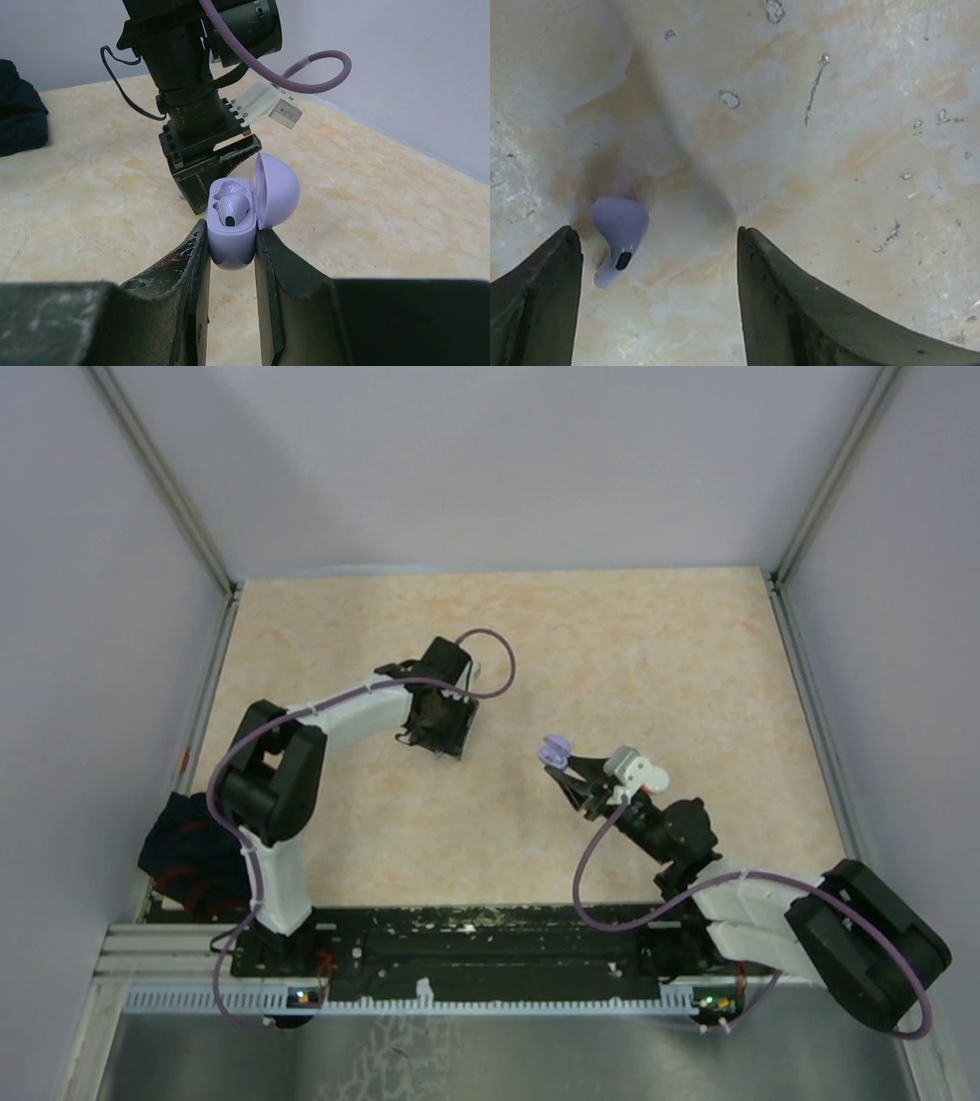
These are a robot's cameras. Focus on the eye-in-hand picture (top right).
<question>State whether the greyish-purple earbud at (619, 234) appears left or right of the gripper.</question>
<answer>I'm going with left.</answer>
